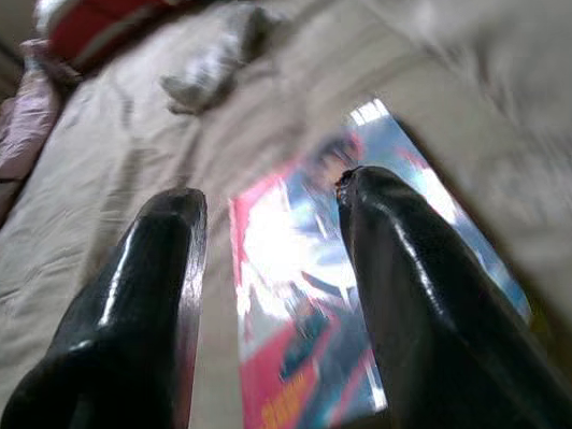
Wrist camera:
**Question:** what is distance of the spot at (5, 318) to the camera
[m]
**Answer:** That's 0.483 meters.

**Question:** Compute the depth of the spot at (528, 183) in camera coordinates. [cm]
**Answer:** It's roughly 19.8 centimeters from the lens.

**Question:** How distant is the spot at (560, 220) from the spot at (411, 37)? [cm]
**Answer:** Close to 20.0 centimeters.

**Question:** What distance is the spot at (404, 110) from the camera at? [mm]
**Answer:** 290 millimeters.

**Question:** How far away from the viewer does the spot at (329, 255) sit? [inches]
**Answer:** The spot at (329, 255) sits about 9.1 inches away.

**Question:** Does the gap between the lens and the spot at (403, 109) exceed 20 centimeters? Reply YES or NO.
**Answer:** YES

